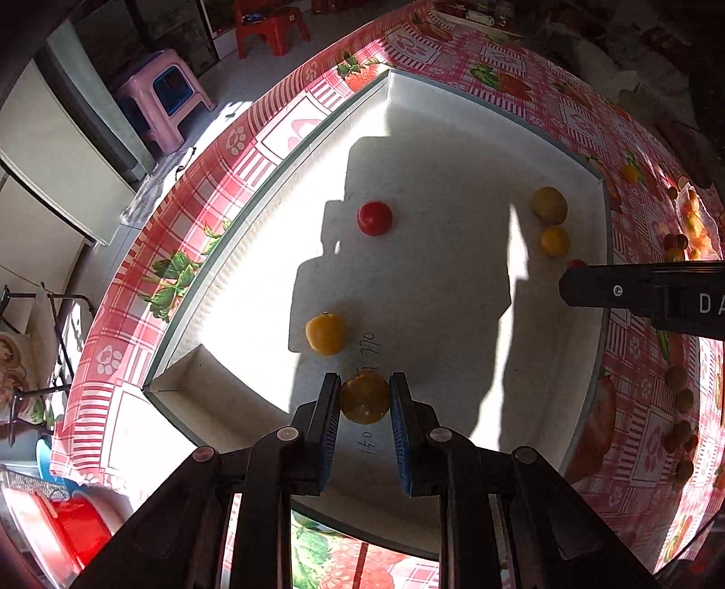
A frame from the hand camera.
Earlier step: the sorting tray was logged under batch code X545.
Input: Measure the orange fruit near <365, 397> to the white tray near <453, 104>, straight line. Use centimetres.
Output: approx. 23.3 cm
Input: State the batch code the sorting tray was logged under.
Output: The sorting tray was logged under batch code X545.
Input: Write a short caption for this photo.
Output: Gripper picking up small round fruit
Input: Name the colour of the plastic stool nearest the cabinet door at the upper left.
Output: Pink
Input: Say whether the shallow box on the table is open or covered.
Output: The shallow box is open at the top.
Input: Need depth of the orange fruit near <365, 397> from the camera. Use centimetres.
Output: approx. 11.1 cm
